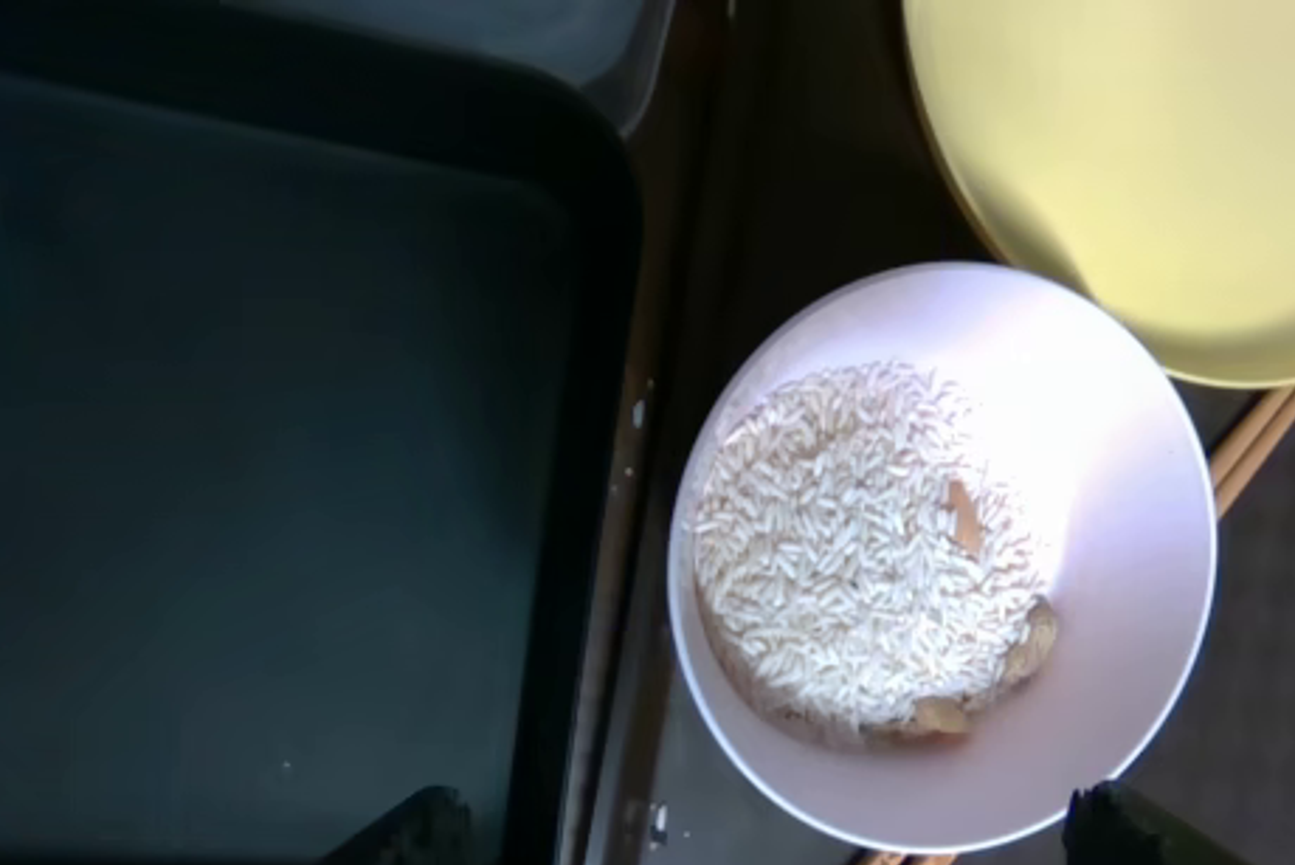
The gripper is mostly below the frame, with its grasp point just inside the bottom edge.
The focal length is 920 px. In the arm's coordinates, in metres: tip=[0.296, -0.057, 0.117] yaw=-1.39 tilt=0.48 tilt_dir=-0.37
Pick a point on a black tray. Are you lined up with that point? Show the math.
Black tray: at (249, 238)
Spot straight below the gripper: (621, 627)
Offset right in the picture ≈ -0.079 m
Offset up in the picture ≈ 0.086 m
Picture right, in the arm's axes = (cos(yaw), sin(yaw)) = (cos(-1.39), sin(-1.39)) = (0.180, -0.984)
Picture up, in the arm's axes = (-sin(yaw), cos(yaw)) = (0.984, 0.180)
Move = offset right × picture right + offset up × picture up = -0.079 × (0.180, -0.984) + 0.086 × (0.984, 0.180) = (0.070, 0.093) m
Target = tip + move = (0.296, -0.057) + (0.070, 0.093) = (0.366, 0.036) m
Length of the move = √(0.070² + 0.093²) = 0.116 m
Lined up (within 0.02 m)? 0.116 ≥ 0.02, so no
